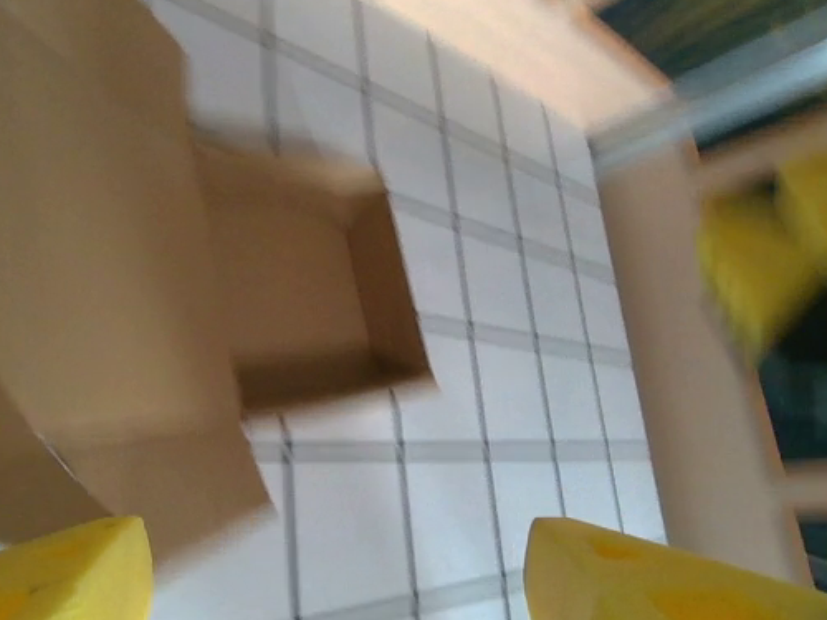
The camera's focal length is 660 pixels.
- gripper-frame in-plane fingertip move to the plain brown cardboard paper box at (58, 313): 8.7 centimeters to the left, 2.1 centimeters down
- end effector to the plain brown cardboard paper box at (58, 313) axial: 11.7 centimeters
